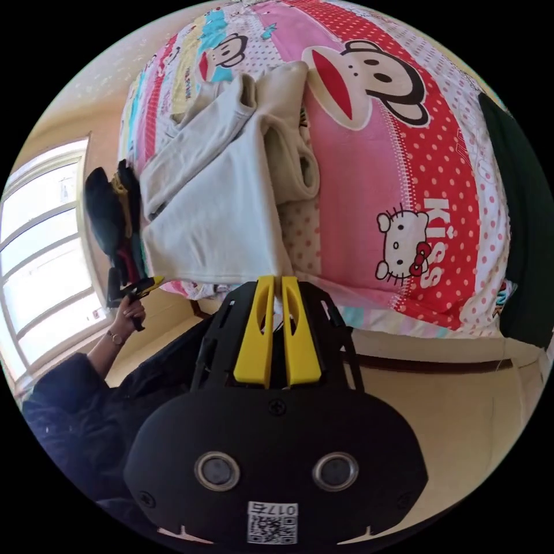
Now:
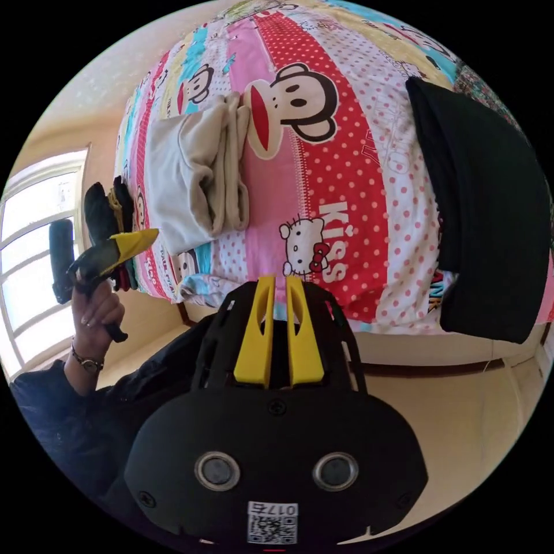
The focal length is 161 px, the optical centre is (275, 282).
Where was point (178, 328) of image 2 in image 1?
[188, 320]
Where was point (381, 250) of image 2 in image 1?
[472, 257]
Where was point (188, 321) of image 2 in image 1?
[200, 313]
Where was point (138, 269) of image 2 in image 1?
[148, 262]
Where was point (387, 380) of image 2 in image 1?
[406, 377]
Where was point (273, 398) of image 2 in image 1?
on the gripper
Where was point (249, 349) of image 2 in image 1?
on the gripper
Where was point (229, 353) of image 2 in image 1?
on the gripper
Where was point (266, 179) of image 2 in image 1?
[354, 153]
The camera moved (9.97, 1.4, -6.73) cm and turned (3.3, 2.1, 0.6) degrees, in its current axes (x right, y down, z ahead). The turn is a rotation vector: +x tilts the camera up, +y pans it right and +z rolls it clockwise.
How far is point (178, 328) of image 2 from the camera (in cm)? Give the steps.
Same point in image 1: (188, 320)
Lens distortion: too large to triangulate
Depth ≈ 160.9 cm
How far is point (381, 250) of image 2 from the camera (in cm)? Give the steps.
Same point in image 1: (472, 257)
Lens distortion: too large to triangulate
Depth ≈ 17.8 cm
